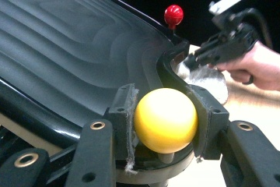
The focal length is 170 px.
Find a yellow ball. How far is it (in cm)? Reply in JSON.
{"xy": [165, 119], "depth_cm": 8.3}
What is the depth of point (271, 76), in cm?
29.1
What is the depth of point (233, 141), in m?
0.07
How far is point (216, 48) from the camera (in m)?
0.28
